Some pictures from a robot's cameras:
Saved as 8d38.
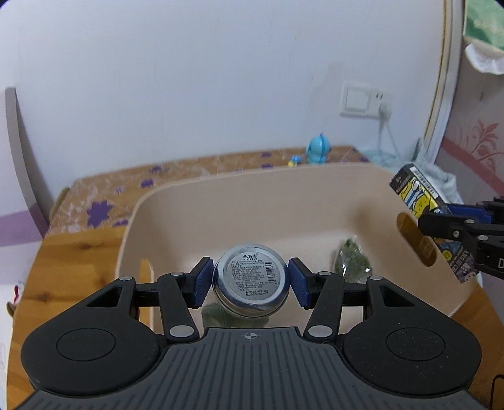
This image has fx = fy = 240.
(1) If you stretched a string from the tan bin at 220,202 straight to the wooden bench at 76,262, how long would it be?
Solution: 26 cm
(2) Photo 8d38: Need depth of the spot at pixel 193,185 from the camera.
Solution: 23 cm
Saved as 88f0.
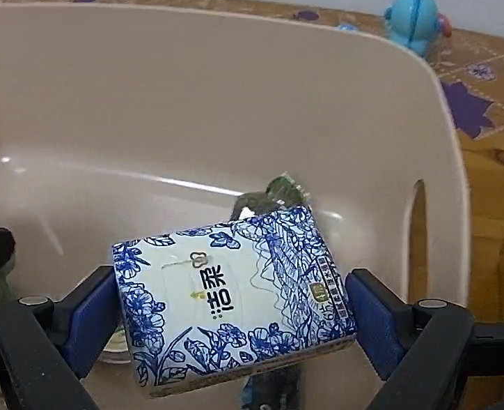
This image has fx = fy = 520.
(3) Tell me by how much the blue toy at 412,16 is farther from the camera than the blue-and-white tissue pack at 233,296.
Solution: 28 cm
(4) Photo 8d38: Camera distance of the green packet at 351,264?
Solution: 27 cm
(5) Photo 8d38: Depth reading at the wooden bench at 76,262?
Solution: 28 cm
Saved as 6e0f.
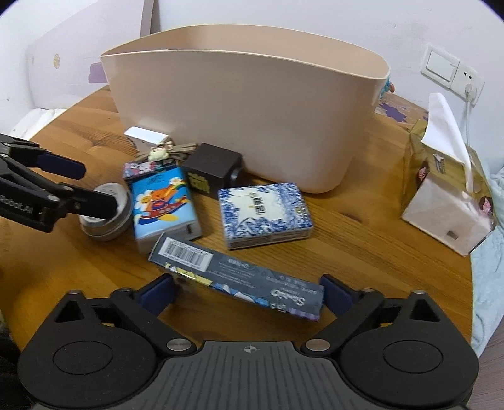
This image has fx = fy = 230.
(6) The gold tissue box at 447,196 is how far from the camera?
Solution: 15 cm
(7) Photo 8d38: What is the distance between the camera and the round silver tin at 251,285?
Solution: 13 cm
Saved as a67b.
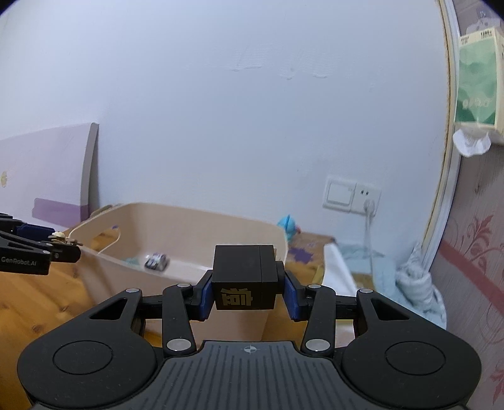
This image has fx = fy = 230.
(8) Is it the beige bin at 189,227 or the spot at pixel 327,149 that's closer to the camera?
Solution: The beige bin at 189,227
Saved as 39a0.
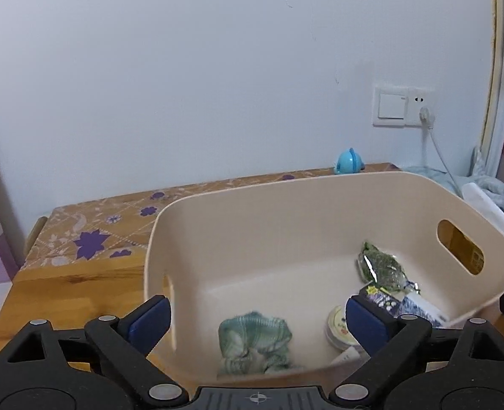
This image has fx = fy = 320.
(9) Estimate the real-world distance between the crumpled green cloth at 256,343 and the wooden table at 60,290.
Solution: 28 cm
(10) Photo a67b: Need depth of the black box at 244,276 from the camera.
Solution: 12 cm
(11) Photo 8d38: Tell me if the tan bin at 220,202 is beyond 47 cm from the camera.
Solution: No
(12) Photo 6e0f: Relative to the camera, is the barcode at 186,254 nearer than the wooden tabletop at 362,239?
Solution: Yes
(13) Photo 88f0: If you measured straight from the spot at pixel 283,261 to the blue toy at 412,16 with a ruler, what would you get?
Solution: 35 cm
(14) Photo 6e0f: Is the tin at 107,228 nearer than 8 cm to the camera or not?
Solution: No
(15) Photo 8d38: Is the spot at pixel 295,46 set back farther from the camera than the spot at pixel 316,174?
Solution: Yes
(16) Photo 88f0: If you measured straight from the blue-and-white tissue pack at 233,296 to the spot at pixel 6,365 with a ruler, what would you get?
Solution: 7 cm
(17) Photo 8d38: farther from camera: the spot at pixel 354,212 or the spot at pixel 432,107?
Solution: The spot at pixel 432,107
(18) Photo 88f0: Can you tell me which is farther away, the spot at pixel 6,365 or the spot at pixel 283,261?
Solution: The spot at pixel 283,261
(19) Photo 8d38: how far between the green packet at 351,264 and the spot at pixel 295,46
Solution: 44 cm
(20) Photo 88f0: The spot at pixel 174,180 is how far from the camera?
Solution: 33 cm
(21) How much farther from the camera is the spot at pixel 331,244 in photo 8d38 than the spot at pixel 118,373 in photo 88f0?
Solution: 7 cm
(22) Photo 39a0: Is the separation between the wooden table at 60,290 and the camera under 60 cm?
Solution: Yes
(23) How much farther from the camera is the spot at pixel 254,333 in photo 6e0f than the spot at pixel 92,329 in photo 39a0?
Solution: 5 cm
